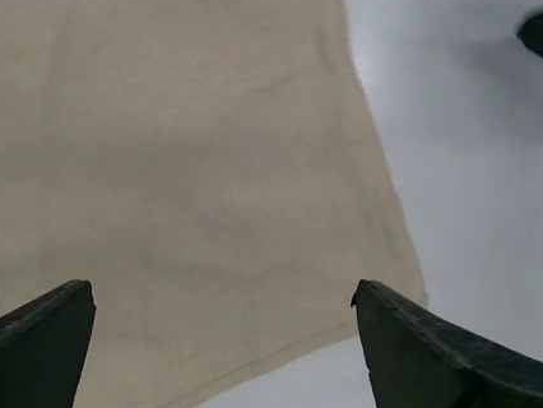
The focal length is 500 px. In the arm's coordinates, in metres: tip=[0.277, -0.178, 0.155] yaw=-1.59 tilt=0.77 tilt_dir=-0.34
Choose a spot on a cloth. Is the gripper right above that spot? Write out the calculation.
Cloth: at (144, 125)
Going straight down, the gripper lands at: (159, 224)
Error right in the picture ~ -0.006 m
Error up in the picture ~ 0.056 m
Picture right, in the arm's axes = (cos(yaw), sin(yaw)) = (cos(-1.59), sin(-1.59)) = (-0.019, -1.000)
Picture up, in the arm's axes = (-sin(yaw), cos(yaw)) = (1.000, -0.019)
Move = error right * picture right + error up * picture up = -0.006 * (-0.019, -1.000) + 0.056 * (1.000, -0.019) = (0.056, 0.005) m
Target = tip + move = (0.277, -0.178) + (0.056, 0.005) = (0.333, -0.173) m
Distance to move = sqrt(0.056**2 + 0.005**2) = 0.056 m
Lined up (within 0.02 m)? 0.056 >= 0.02, so no
